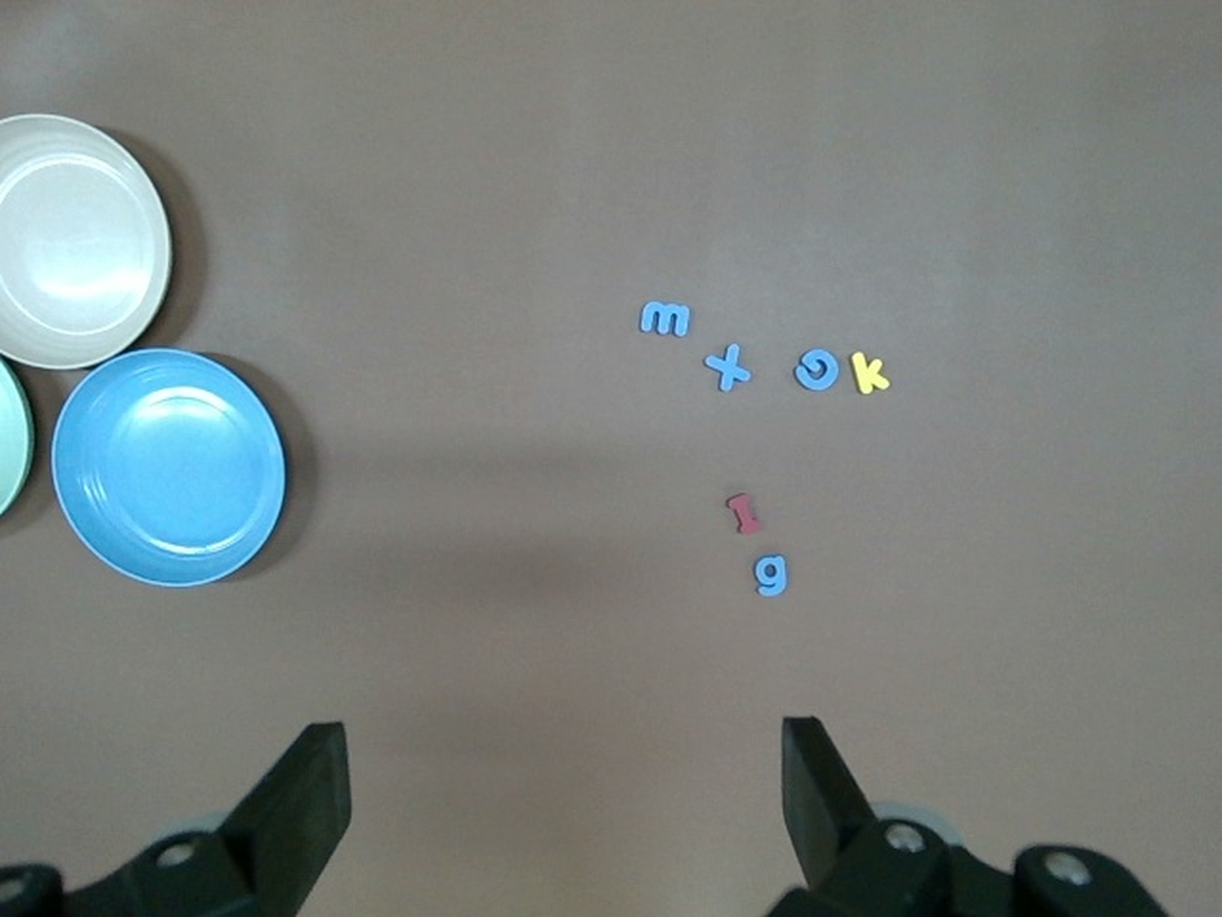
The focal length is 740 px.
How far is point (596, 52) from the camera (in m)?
0.57
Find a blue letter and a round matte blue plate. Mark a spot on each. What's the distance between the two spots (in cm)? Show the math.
Blue letter: pixel (659, 316), depth ≈ 59.2 cm
Round matte blue plate: pixel (167, 457), depth ≈ 62.4 cm
Difference in the image plane ≈ 43.2 cm
Depth difference = 62.4 - 59.2 = 3.2 cm
Total distance = sqrt(difference in the image plane^2 + depth difference^2) = sqrt(43.2^2 + 3.2^2) = 43.3 cm
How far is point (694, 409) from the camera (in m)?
0.60
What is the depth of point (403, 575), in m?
0.63
